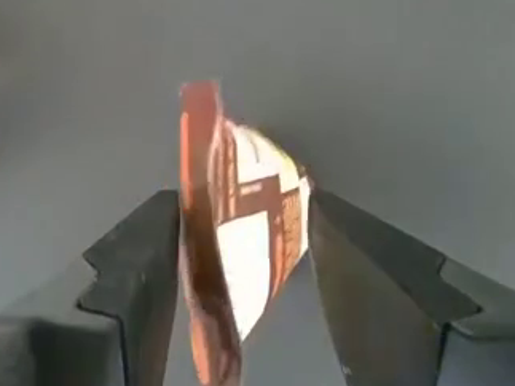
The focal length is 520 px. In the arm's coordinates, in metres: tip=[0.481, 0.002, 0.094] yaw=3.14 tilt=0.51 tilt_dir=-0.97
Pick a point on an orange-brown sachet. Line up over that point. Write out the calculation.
Orange-brown sachet: pixel (244, 182)
Where the gripper would land: (254, 209)
Offset right in the image: about -0.004 m
Offset up in the image: about 0.006 m
Image right, in the arm's axes = (cos(yaw), sin(yaw)) = (cos(3.14), sin(3.14)) = (-1.000, 0.002)
Image up, in the arm's axes = (-sin(yaw), cos(yaw)) = (-0.002, -1.000)
Move = offset right * image right + offset up * image up = -0.004 * (-1.000, 0.002) + 0.006 * (-0.002, -1.000) = (0.004, -0.006) m
New position = tip + move = (0.481, 0.002) + (0.004, -0.006) = (0.485, -0.004) m
Distance to move = sqrt(0.004^2 + (-0.006)^2) = 0.007 m
Lined up to begin with (within 0.02 m)? 0.007 < 0.02, so yes
